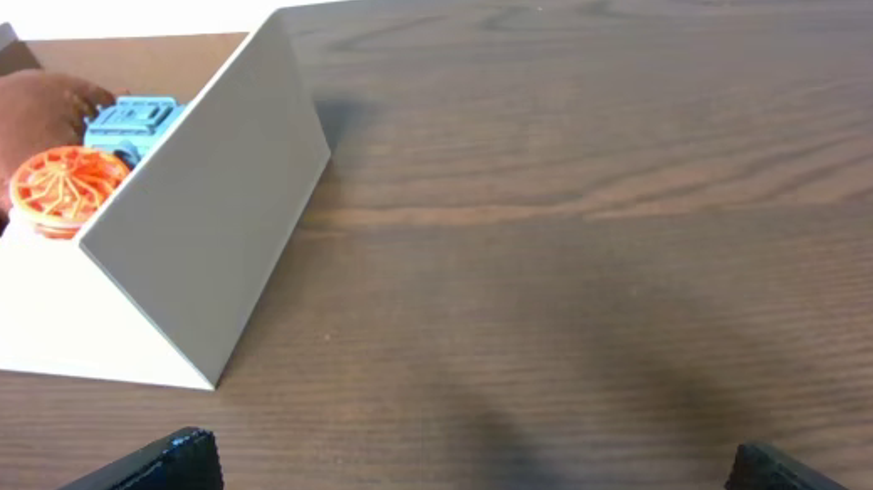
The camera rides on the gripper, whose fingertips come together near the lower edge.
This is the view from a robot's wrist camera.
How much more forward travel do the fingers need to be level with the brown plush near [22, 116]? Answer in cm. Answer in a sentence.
The along-axis distance from the fingertips to the brown plush near [22, 116] works out to 22.3 centimetres.
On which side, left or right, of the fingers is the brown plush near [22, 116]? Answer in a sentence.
For alignment with the brown plush near [22, 116], the direction of travel is left.
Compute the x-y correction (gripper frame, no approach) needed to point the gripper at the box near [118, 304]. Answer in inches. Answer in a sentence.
To line the gripper up with the box near [118, 304] in its own frame, it should move 5.4 inches to the left and 1.0 inches down.
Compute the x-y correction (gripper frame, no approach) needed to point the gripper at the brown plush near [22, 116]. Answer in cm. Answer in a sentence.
To line the gripper up with the brown plush near [22, 116] in its own frame, it should move 23.9 centimetres to the left and 3.1 centimetres up.
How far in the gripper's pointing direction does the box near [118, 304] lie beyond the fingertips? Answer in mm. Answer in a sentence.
The fingertips would come level with the box near [118, 304] after a forward move of 115 millimetres.
